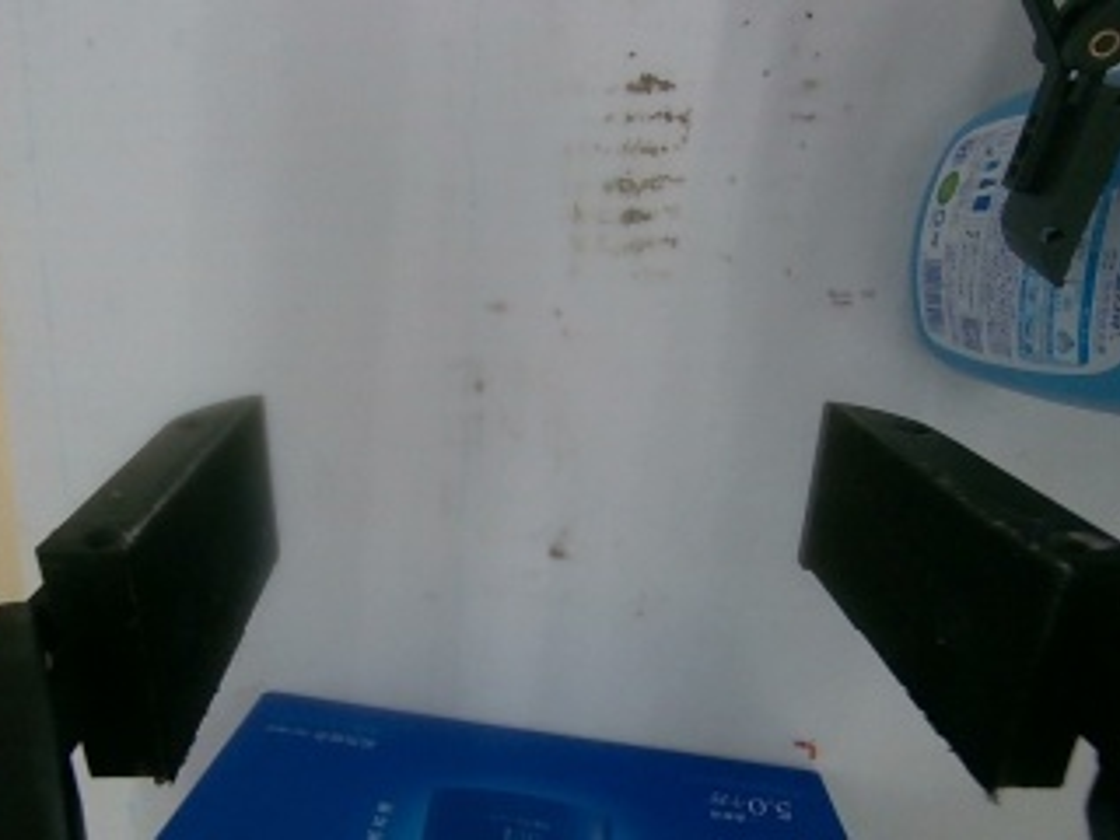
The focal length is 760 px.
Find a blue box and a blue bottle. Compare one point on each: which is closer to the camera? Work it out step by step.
Blue box: at (334, 771), depth: about 29.6 cm
Blue bottle: at (1090, 341), depth: about 17.5 cm
Comparison: 17.5 < 29.6
Answer: blue bottle
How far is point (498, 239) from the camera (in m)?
0.28
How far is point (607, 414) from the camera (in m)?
0.29
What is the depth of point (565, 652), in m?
0.32
